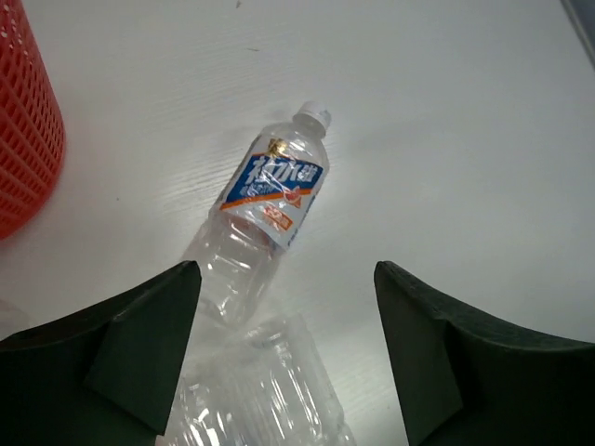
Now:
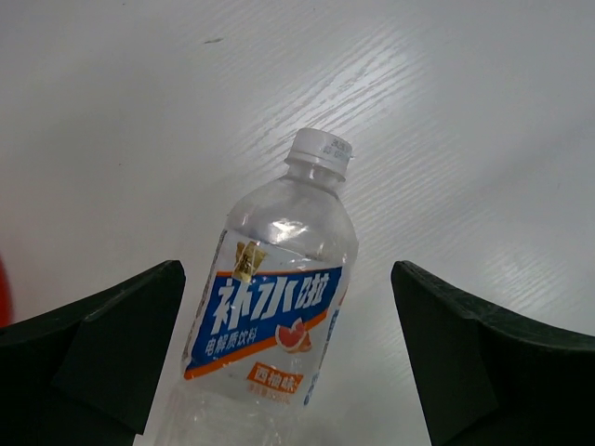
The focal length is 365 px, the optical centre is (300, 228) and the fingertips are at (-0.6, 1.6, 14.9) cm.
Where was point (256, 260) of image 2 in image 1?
[280, 148]
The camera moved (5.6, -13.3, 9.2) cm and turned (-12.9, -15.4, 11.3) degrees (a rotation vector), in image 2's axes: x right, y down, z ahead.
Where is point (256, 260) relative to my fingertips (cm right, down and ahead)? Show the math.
Same point in image 1: (280, 148)
Lens distortion: small
Corrected for the turn = (280, 148) rotated by (12.9, 15.4, -11.3) degrees = (356, 50)
Shift in y = 50 - 260 = -210 px
Pixels from centre = 50 - 228 = -178 px
Depth = (focal length × move down - pixels from centre × move ahead) / shift = (365 × (-13.3) - (-178) × 9.2) / (-210) = (-4854.5 - (-1637.6)) / (-210) = -3216.9 / (-210) = 15.3 cm
Right of the camera = (x - centre x) × depth / focal length = (256 - 300) × 15.3 / 365 = -1.8 cm
Down from the camera = (y - centre y) × depth / focal length = (260 - 228) × 15.3 / 365 = 1.3 cm
Offset = (right, down, depth) - fingertips = (-1.8, 1.3, 15.3) - (-0.6, 1.6, 14.9) = (-1.2, -0.3, 0.4) cm
Would closing now pinch that exact spot? yes
